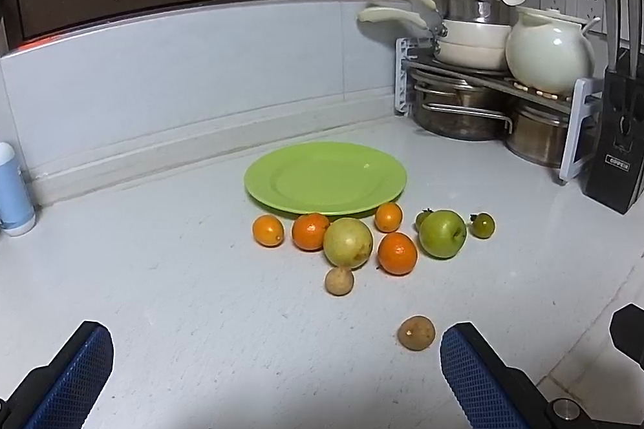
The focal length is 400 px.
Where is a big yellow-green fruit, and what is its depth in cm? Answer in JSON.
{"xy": [347, 238], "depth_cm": 37.2}
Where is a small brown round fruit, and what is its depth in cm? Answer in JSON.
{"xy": [416, 334], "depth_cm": 28.7}
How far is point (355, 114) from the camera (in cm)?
77.0
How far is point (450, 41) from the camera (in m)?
0.627
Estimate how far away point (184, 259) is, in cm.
42.7
